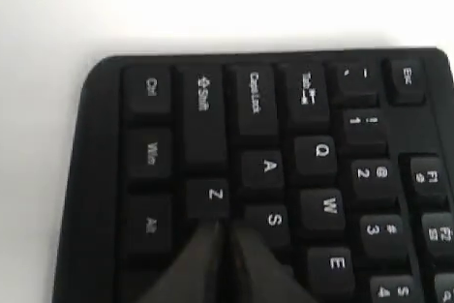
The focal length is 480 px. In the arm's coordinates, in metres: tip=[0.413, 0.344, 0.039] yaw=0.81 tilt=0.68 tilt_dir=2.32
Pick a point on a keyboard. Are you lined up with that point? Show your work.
Keyboard: pixel (201, 107)
Going straight down, the gripper lands at: (213, 286)
Offset right in the image ≈ -0.007 m
Offset up in the image ≈ 0.060 m
Image right, in the arm's axes = (cos(yaw), sin(yaw)) = (cos(0.81), sin(0.81)) = (0.689, 0.724)
Image up, in the arm's axes = (-sin(yaw), cos(yaw)) = (-0.724, 0.689)
Move = offset right · image right + offset up · image up = -0.007 · (0.689, 0.724) + 0.060 · (-0.724, 0.689) = (-0.048, 0.036) m
Goal = tip + move = (0.413, 0.344) + (-0.048, 0.036) = (0.365, 0.380) m
Length of the move = √((-0.048)² + 0.036²) = 0.060 m
Lined up (within 0.02 m)? 0.060 ≥ 0.02, so no
